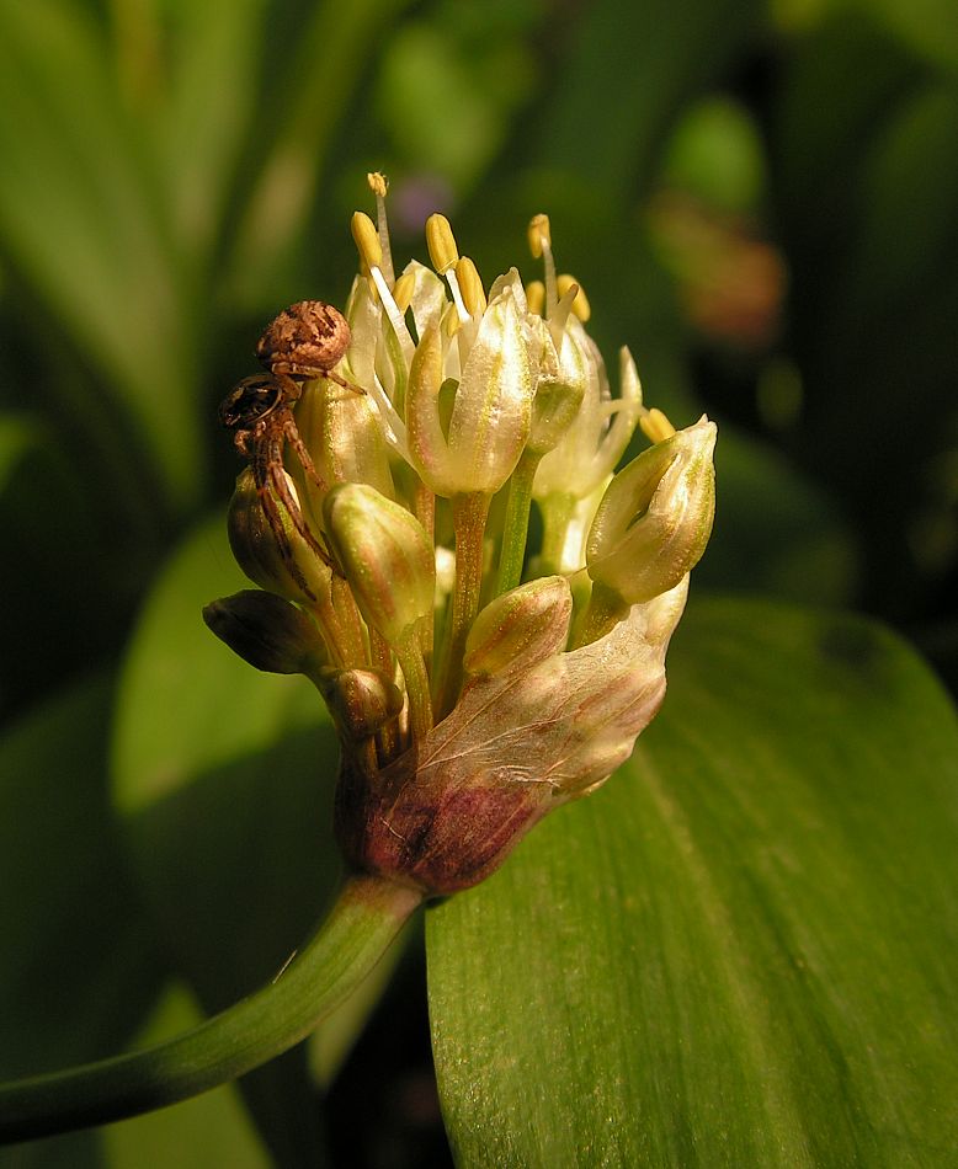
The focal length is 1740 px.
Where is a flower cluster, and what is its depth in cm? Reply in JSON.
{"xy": [457, 560], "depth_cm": 5.8}
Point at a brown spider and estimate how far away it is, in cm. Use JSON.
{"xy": [273, 411], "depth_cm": 5.8}
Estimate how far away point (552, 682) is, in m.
0.057
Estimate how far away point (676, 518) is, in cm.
5.7
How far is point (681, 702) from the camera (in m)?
0.073
